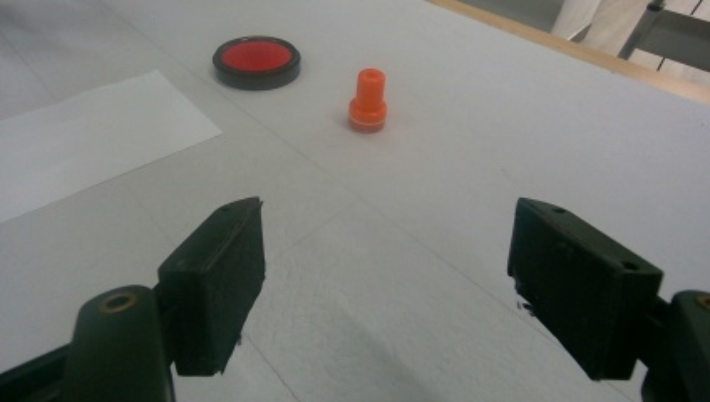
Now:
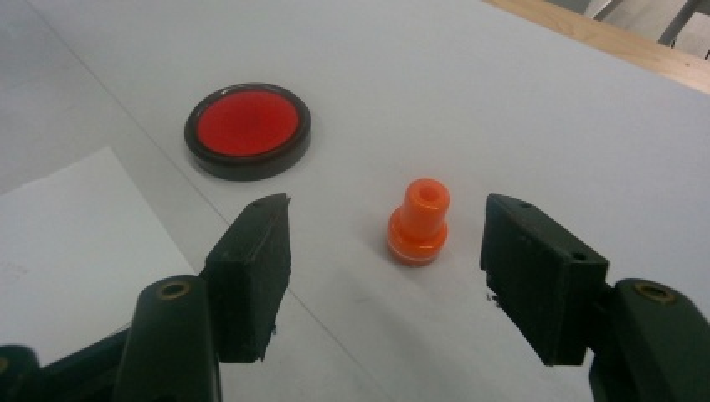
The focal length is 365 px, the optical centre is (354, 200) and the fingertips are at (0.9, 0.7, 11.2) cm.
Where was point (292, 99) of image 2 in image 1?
[288, 46]
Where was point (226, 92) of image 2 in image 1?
[245, 40]
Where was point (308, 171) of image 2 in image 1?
[297, 88]
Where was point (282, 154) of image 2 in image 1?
[279, 72]
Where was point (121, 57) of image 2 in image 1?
[161, 23]
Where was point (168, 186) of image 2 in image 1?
[200, 91]
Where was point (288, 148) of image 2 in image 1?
[284, 69]
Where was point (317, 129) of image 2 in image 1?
[304, 67]
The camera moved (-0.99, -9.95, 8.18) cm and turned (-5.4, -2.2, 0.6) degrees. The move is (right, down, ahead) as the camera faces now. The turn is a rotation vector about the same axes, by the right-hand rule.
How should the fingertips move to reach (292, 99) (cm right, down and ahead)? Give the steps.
Same point in image 1: (288, 46)
Lens distortion: small
With the camera's turn undone = (288, 46) rotated by (5.4, 2.2, -0.6) degrees = (298, 6)
Disparity in y = 6 − 99 = -93 px
Pixels from centre = 6 − 200 = -194 px
Depth = (focal length × move down − pixels from centre × move ahead) / disparity = (365 × (-9.95) − (-194) × 8.18) / (-93) = (-3631.75 − (-1586.92)) / (-93) = -2044.83 / (-93) = 22.0 cm
Right of the camera = (x − centre x) × depth / focal length = (292 − 354) × 22.0 / 365 = -3.7 cm
Down from the camera = (y − centre y) × depth / focal length = (99 − 200) × 22.0 / 365 = -6.1 cm
Offset = (right, down, depth) − fingertips = (-3.7, -6.1, 22.0) − (0.9, 0.7, 11.2) = (-4.6, -6.8, 10.8) cm
Between the fingers? no
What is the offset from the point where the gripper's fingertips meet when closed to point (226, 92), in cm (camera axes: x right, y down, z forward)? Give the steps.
Same point in image 1: (245, 40)
Lens distortion: small
With the camera's turn undone = (245, 40) rotated by (5.4, 2.2, -0.6) degrees = (253, 0)
Disparity in y = 0 − 92 = -92 px
Pixels from centre = 0 − 200 = -200 px
Depth = (focal length × move down − pixels from centre × move ahead) / disparity = (365 × (-9.95) − (-200) × 8.18) / (-92) = (-3631.75 − (-1636)) / (-92) = -1995.75 / (-92) = 21.7 cm
Right of the camera = (x − centre x) × depth / focal length = (226 − 354) × 21.7 / 365 = -7.6 cm
Down from the camera = (y − centre y) × depth / focal length = (92 − 200) × 21.7 / 365 = -6.4 cm
Offset = (right, down, depth) − fingertips = (-7.6, -6.4, 21.7) − (0.9, 0.7, 11.2) = (-8.5, -7.1, 10.5) cm
Between the fingers? no
